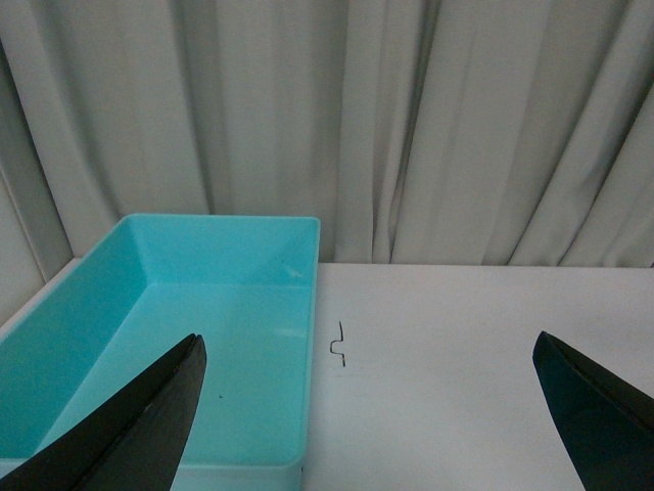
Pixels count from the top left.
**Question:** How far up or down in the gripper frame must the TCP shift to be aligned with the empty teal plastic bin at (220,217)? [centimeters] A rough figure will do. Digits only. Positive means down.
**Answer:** 15

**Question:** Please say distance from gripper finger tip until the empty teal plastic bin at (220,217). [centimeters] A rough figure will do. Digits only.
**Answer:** 43

